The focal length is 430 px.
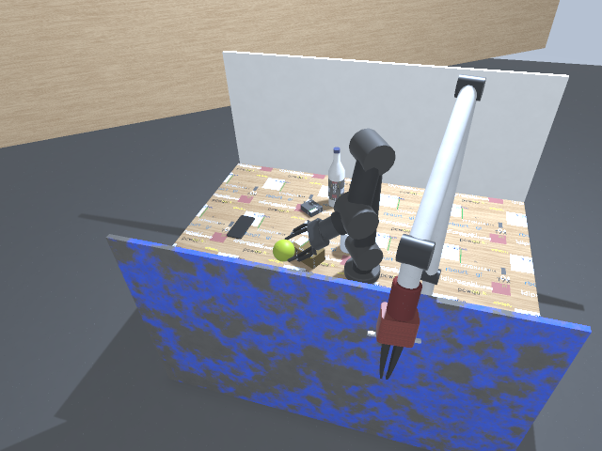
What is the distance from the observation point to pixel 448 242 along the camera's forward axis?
1825 mm

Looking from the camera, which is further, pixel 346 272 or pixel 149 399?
pixel 149 399

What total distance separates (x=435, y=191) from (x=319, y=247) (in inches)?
25.07

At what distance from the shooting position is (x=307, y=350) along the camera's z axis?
157.0 centimetres

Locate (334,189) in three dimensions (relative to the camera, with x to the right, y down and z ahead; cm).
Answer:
(15.7, -16.9, 198.8)

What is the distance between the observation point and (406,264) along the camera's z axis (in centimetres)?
78.9

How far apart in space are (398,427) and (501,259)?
810 mm

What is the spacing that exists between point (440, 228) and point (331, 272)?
1.872 ft

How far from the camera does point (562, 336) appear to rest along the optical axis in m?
1.15

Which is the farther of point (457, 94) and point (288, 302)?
point (288, 302)

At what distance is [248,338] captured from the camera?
163.8cm

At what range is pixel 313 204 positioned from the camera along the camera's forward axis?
203.4 centimetres

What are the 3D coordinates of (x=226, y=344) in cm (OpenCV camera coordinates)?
(-29.8, 47.6, 171.6)

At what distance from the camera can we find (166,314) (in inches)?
67.16

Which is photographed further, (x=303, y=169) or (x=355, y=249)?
(x=303, y=169)

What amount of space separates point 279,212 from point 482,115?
101.7cm

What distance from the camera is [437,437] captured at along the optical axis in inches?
66.12
